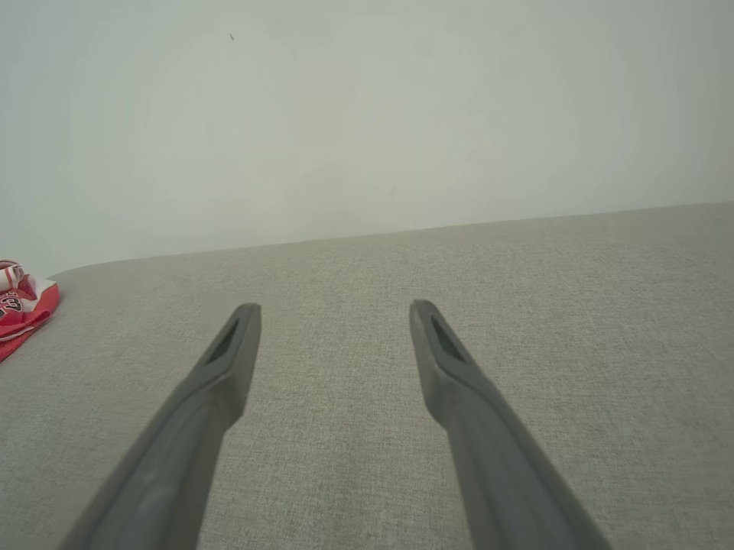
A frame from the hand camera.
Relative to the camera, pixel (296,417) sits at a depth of 0.219 meters.
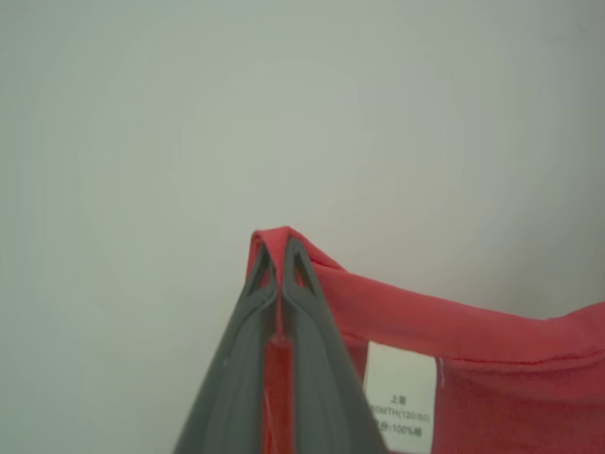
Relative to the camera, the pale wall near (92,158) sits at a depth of 0.225 meters.
